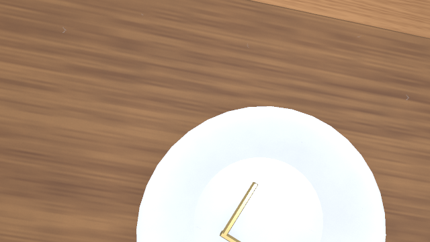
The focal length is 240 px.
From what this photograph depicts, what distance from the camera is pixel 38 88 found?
7.52 inches

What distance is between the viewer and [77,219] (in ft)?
0.63

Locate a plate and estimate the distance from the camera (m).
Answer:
(287,175), 0.198 m

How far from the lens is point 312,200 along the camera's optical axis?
0.20 meters

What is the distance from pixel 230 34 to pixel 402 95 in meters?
0.16

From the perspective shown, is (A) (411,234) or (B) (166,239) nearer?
(B) (166,239)

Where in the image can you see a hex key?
(237, 214)

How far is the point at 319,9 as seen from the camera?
914 mm

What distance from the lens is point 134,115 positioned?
19.5cm

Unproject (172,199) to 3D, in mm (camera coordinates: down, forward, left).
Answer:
(60, 184, 33)

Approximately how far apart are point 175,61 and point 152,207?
11.6cm

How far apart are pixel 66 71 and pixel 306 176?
21.3 cm

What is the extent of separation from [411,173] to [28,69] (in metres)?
0.33

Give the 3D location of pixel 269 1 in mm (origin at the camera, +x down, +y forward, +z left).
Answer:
(-449, 903, -204)

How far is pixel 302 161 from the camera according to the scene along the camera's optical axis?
196 millimetres

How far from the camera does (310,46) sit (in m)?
0.20

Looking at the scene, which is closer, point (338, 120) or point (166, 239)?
point (166, 239)

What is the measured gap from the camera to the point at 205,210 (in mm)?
194
